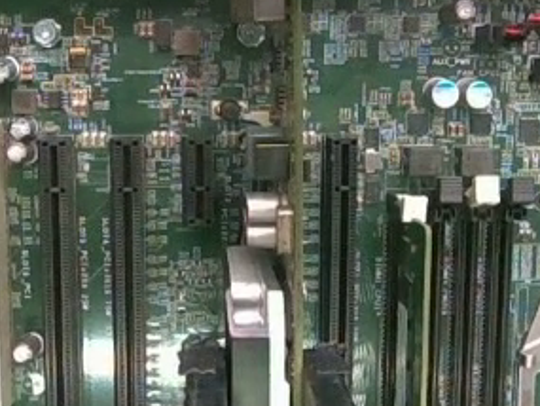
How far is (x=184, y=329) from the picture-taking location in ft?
0.74

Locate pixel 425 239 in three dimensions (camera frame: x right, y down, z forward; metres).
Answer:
(0.039, 0.009, 0.195)

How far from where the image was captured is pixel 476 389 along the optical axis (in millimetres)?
235

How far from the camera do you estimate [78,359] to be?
0.735 feet

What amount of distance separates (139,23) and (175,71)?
0.056 feet

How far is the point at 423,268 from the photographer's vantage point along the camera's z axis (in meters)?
0.20

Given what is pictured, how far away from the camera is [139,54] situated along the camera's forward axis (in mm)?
210

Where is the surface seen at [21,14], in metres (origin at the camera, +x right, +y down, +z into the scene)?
(-0.071, -0.054, 0.205)

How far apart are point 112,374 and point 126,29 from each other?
103 mm

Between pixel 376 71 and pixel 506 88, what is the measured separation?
0.04 m

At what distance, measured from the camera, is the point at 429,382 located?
0.23 m

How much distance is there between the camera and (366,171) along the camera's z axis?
222mm

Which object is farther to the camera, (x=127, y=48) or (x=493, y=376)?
(x=493, y=376)

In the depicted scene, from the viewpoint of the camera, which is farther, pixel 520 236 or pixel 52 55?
pixel 520 236

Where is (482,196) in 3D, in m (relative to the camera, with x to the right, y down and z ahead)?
(0.058, -0.002, 0.208)

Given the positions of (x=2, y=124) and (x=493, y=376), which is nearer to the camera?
(x=2, y=124)

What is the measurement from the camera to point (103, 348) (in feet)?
0.74

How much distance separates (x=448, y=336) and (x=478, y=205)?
0.148 ft

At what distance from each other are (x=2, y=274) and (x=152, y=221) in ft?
0.15

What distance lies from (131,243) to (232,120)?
4.7cm

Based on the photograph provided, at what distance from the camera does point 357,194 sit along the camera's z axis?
0.22 meters
